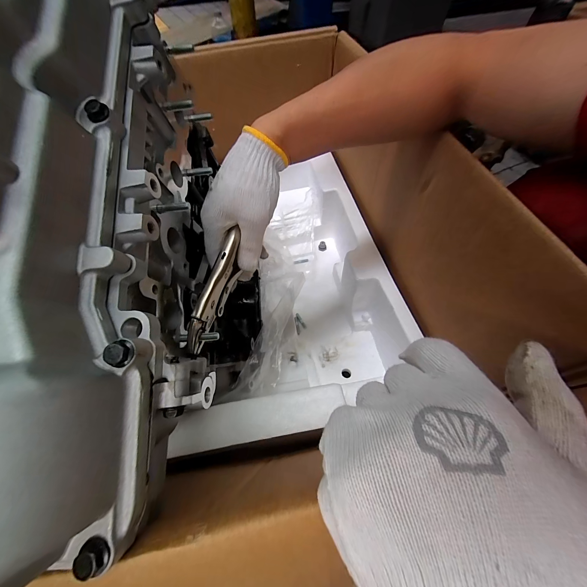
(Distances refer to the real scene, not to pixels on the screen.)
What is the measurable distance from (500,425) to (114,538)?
17.2cm

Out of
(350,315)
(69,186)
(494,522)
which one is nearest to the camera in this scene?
(494,522)

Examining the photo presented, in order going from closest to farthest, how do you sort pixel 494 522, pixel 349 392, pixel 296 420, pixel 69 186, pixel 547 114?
pixel 494 522
pixel 69 186
pixel 547 114
pixel 296 420
pixel 349 392

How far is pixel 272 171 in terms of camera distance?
270 mm

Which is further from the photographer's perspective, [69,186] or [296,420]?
[296,420]

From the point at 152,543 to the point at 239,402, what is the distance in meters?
0.251

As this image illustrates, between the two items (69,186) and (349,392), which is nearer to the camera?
(69,186)

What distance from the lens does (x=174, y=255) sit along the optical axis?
25.2cm

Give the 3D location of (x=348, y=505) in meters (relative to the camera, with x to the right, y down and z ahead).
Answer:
(0.022, 0.087, 0.104)

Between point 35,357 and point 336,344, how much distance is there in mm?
526

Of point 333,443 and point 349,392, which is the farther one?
point 349,392

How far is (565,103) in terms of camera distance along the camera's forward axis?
8.02 inches

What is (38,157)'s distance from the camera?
0.121m

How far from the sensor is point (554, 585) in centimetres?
8.4

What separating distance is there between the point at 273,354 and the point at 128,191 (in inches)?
14.18

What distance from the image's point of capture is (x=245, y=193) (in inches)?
10.16

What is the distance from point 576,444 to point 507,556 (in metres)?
0.066

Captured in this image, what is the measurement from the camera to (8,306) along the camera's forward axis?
0.105m

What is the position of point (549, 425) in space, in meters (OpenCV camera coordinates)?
(0.123, 0.064, 0.122)

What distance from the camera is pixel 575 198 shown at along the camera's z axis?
22.2 centimetres

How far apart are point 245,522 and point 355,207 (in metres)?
0.585

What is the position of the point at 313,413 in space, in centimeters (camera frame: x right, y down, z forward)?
(2.8, 16.8, 35.4)

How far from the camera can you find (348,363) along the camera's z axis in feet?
1.804
